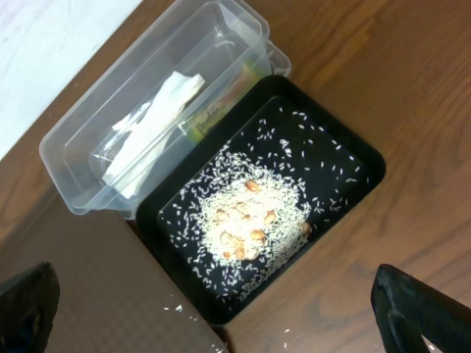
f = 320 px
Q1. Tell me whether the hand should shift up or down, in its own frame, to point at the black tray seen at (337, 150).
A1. down

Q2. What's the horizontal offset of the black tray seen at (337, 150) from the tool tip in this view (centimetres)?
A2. right: 15.1

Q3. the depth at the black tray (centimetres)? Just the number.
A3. 38.7

